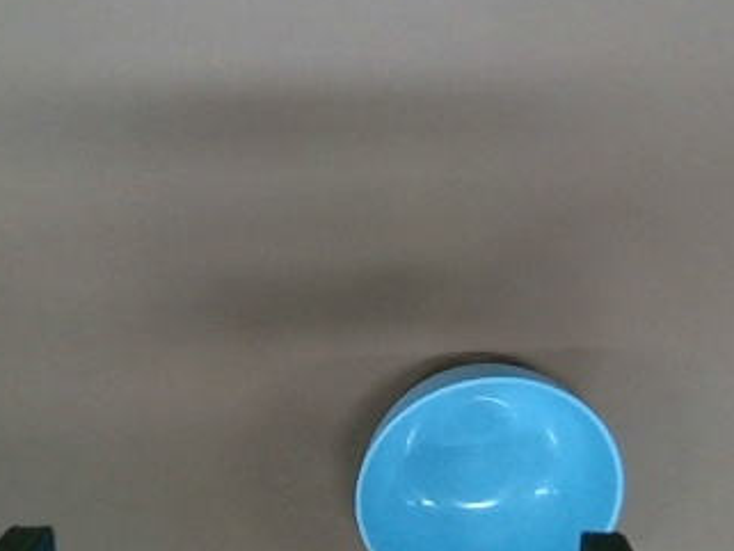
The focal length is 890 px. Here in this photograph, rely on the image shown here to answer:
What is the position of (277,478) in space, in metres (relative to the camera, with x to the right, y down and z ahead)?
(-0.049, 0.112, 0.501)

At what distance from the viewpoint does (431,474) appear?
1.614 feet

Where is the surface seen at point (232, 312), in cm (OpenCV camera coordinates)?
(-7.0, 1.8, 46.2)

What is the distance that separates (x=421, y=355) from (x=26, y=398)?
0.694 feet

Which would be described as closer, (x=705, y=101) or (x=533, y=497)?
(x=705, y=101)

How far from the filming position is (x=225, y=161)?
43.2 cm

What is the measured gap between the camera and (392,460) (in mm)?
479

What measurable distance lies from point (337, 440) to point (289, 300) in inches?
3.43

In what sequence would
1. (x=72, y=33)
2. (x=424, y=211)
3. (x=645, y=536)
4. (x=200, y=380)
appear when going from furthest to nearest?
1. (x=645, y=536)
2. (x=200, y=380)
3. (x=424, y=211)
4. (x=72, y=33)

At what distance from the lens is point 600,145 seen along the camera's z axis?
1.426 feet

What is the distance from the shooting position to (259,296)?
459mm

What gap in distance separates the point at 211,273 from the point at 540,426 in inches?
7.53

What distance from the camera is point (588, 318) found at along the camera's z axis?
470 millimetres

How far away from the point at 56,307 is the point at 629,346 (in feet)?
0.991

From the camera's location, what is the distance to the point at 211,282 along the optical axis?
1.494ft

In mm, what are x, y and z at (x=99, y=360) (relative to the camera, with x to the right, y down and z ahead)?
(-140, 44, 470)

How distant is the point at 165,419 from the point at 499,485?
186 mm

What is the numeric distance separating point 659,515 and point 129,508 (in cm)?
30.3

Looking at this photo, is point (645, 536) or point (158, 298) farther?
point (645, 536)

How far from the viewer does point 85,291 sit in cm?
45.5

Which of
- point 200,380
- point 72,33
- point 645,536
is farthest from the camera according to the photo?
point 645,536

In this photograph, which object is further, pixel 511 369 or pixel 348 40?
pixel 511 369

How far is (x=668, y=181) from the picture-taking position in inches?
17.45
